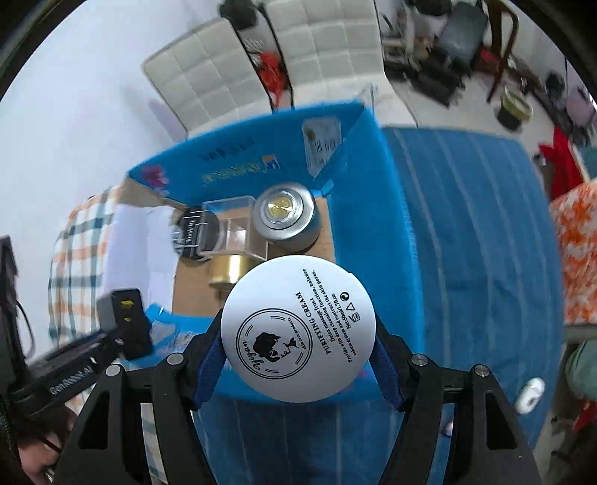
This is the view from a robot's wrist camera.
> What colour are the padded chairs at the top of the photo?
The padded chairs are white.
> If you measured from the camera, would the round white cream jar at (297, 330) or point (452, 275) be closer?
round white cream jar at (297, 330)
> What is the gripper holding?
A round white container with black print
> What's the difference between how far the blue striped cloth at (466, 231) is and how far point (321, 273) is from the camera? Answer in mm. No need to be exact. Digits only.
137
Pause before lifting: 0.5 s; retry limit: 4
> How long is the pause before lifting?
0.5 s
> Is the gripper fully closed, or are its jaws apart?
The gripper is partly open, with its jaws apart around an object.
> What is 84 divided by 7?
84 divided by 7 is 12.
